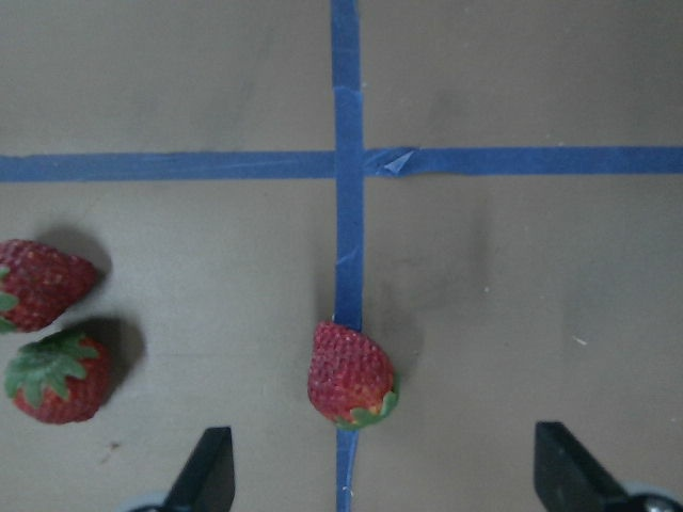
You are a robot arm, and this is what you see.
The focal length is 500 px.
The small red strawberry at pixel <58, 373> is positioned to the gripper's left.
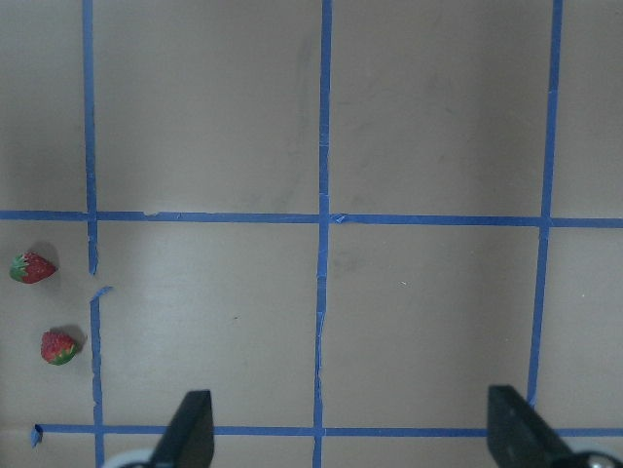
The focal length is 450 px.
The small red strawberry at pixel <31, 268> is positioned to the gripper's left.
